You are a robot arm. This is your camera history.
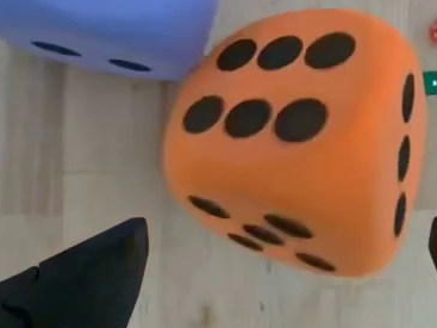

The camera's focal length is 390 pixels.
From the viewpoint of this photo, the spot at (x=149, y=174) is 20.2 centimetres away.
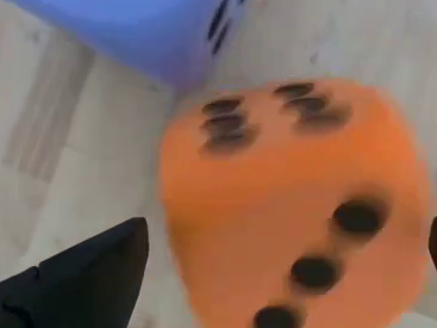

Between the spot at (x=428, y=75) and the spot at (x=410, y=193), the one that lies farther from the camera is the spot at (x=428, y=75).
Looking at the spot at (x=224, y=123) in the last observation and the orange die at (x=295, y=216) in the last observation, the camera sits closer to the orange die at (x=295, y=216) in the last observation.
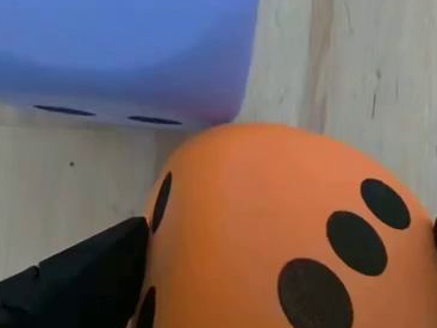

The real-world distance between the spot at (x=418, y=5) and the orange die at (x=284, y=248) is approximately 7.3 centimetres.
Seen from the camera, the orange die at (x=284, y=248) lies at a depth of 7.9 centimetres.
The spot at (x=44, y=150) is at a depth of 10.1 centimetres.
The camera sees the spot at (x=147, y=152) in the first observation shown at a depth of 20.0 centimetres.
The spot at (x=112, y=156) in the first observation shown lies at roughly 19.7 centimetres from the camera.
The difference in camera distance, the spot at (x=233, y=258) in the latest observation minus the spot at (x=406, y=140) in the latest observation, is -2.8 centimetres.
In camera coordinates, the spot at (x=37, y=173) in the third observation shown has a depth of 10.2 centimetres.
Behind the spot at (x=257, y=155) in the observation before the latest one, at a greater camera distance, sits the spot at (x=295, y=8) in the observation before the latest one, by 7.8 centimetres.
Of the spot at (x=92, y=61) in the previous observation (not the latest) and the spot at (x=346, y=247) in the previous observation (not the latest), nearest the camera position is the spot at (x=346, y=247) in the previous observation (not the latest).
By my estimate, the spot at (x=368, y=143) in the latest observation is 10.4 centimetres from the camera.
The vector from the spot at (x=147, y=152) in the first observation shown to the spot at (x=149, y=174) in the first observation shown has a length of 1.2 centimetres.
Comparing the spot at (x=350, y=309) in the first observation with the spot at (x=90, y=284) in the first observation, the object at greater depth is the spot at (x=350, y=309) in the first observation.
